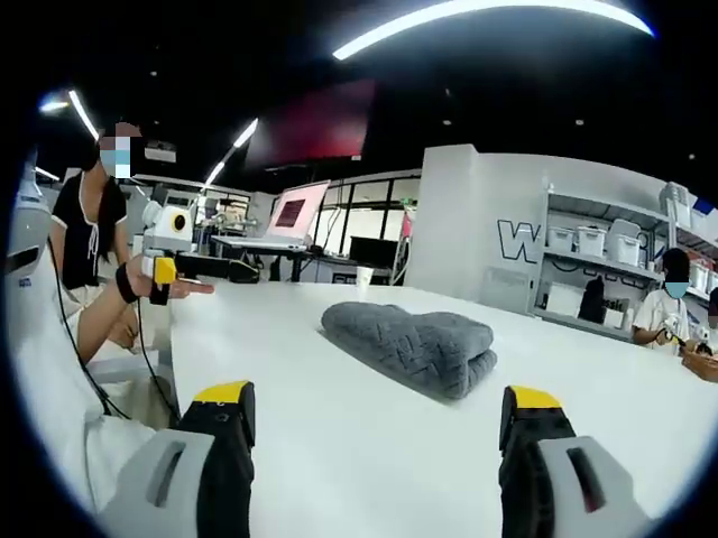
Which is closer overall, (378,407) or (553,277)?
(378,407)

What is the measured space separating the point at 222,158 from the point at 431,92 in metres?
4.40

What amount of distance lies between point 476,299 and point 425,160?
1.95 m

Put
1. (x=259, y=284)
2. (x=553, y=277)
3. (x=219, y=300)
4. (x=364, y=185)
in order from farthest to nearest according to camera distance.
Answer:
(x=364, y=185), (x=553, y=277), (x=259, y=284), (x=219, y=300)

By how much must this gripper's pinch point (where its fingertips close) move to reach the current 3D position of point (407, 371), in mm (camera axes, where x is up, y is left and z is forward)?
(-50, -29, 132)

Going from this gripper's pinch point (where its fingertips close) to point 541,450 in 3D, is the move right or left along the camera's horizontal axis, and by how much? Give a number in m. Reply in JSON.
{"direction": "right", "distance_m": 0.046}

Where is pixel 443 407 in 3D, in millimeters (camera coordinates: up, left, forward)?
(-132, -73, 213)

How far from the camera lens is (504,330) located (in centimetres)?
59.7

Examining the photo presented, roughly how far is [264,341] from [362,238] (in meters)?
3.92

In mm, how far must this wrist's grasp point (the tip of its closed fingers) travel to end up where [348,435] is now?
79

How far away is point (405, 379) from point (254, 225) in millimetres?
5746

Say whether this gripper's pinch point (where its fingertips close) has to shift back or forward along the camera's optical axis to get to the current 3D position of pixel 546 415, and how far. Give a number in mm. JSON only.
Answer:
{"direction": "back", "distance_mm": 62}

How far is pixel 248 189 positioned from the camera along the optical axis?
566.1 centimetres

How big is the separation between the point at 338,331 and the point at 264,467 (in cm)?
25.2

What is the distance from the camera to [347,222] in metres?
4.81

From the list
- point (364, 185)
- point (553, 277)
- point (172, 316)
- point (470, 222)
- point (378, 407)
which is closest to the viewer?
point (378, 407)

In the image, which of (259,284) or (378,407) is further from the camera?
(259,284)

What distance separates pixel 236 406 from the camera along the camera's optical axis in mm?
72

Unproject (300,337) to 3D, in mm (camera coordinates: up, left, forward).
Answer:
(-88, 111, 342)

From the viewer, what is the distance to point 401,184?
3.97m

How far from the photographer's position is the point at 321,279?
2495 millimetres

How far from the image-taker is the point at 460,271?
2.63m

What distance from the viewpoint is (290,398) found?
0.19m

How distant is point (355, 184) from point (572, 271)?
4.28m

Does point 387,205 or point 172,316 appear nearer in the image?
point 172,316

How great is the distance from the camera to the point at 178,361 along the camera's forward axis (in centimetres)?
18.0

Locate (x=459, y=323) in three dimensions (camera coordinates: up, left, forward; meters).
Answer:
(-0.063, -0.127, 0.330)
